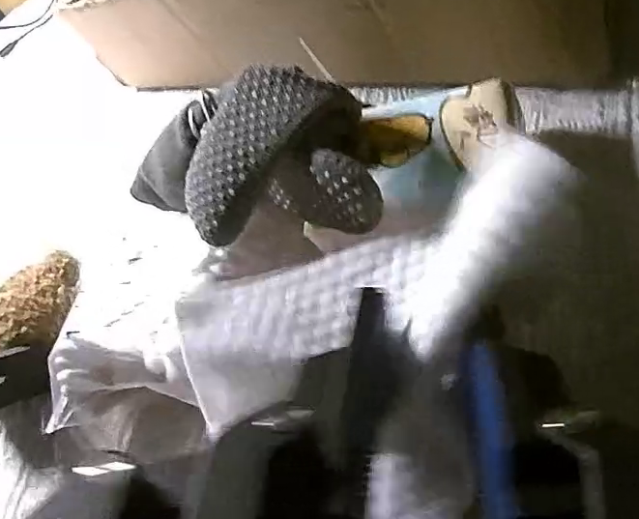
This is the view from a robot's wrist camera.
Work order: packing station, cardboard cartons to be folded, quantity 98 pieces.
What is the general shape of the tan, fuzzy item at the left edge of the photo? It has a rounded, elongated shape.
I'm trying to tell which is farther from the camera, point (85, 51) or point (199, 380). In terms of distance to the camera, between point (85, 51) and point (199, 380) the larger belongs to point (85, 51).
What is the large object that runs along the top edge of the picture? It is a cardboard box.
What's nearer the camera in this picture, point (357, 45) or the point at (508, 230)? Of point (357, 45) and the point at (508, 230), the lower depth value goes to the point at (508, 230).
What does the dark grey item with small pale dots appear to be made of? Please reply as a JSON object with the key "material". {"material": "fabric"}
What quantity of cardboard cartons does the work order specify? The work order specifies 98 pieces.
